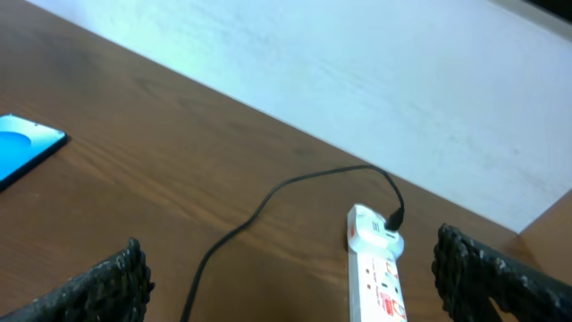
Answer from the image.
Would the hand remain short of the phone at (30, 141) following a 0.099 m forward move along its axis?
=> yes
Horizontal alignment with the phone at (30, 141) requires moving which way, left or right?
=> left
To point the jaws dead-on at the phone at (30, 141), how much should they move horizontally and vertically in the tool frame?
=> left: 0.292 m; down: 0.048 m
